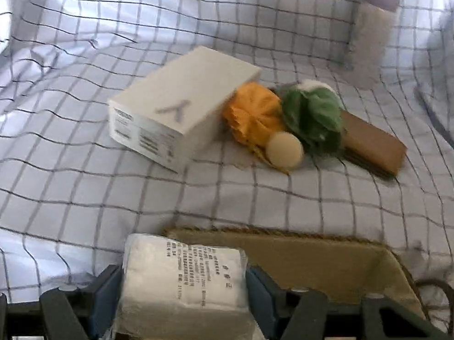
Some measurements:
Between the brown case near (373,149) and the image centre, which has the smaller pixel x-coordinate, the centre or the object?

the centre

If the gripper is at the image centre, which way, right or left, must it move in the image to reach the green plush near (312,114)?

right

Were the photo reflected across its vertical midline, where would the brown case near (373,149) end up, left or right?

left

